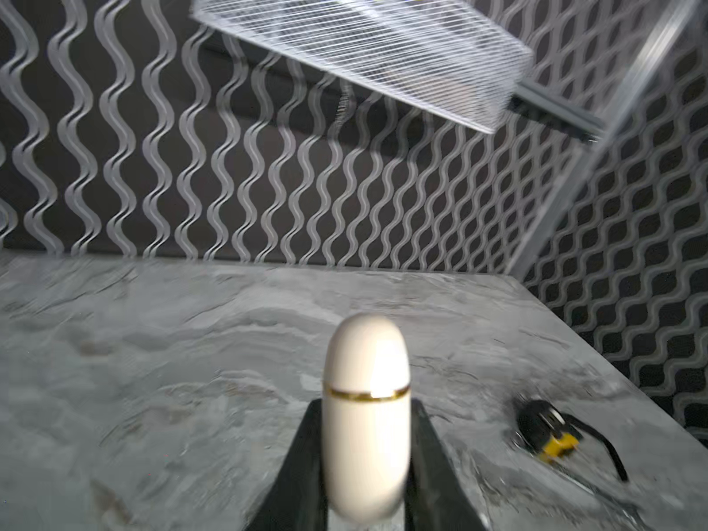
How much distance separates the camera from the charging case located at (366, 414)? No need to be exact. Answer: That's 7 centimetres.
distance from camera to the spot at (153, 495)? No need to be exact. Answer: The camera is 25 centimetres from the spot at (153, 495).
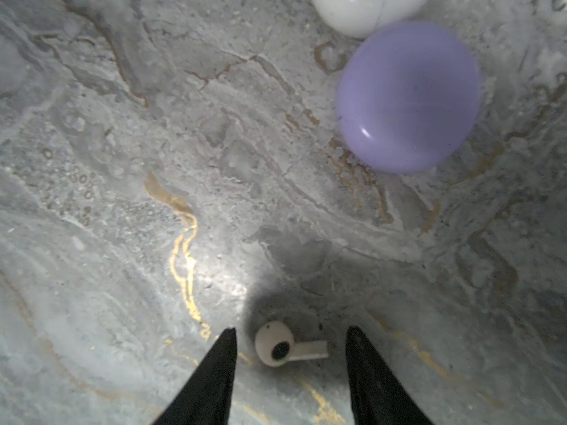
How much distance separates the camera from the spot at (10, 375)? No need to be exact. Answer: That's 12 centimetres.
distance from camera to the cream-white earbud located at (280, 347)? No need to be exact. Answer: The camera is 10 centimetres from the cream-white earbud located at (280, 347).
